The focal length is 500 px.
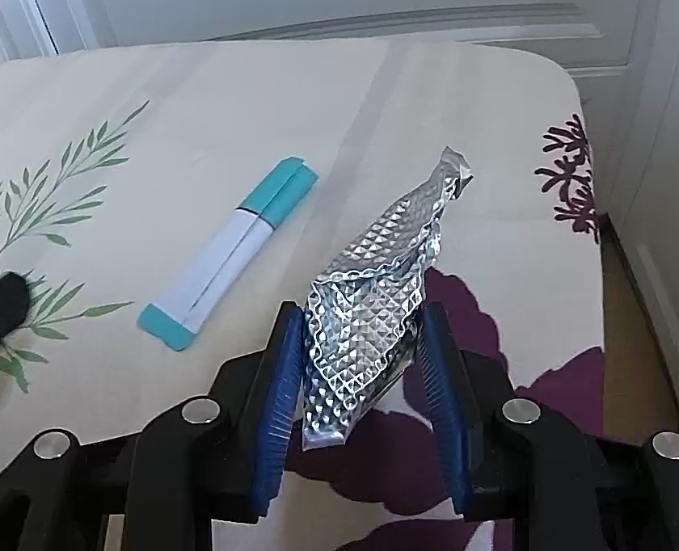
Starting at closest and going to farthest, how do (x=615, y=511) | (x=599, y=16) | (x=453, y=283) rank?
(x=615, y=511)
(x=453, y=283)
(x=599, y=16)

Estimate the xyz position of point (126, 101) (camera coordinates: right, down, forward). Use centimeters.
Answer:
(-13.5, -10.4, 27.8)

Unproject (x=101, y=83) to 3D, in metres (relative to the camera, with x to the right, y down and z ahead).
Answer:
(-0.169, -0.127, 0.301)

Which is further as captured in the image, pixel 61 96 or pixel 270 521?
pixel 61 96

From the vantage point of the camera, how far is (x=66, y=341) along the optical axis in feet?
0.568

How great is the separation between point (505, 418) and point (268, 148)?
0.181m

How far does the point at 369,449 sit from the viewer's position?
136 mm

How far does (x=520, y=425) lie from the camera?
2.98 inches

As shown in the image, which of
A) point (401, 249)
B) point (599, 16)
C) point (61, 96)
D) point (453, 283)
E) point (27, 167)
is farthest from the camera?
point (599, 16)

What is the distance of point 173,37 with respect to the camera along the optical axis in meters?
0.532

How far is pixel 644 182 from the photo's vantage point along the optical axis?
0.643 metres

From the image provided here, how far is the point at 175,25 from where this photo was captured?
0.520 meters

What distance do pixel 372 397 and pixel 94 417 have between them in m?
0.099

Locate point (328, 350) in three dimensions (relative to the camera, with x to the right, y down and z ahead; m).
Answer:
(-0.003, 0.018, 0.117)

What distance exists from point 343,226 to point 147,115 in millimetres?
152

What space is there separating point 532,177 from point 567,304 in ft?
0.203

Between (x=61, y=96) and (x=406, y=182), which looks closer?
(x=406, y=182)

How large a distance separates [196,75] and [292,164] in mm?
138

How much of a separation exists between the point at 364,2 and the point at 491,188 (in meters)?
0.414

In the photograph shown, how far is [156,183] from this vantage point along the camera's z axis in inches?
8.74

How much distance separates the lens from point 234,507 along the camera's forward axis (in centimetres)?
7.1

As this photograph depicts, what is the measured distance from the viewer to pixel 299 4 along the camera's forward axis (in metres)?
0.502

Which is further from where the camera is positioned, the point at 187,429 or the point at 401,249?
the point at 401,249
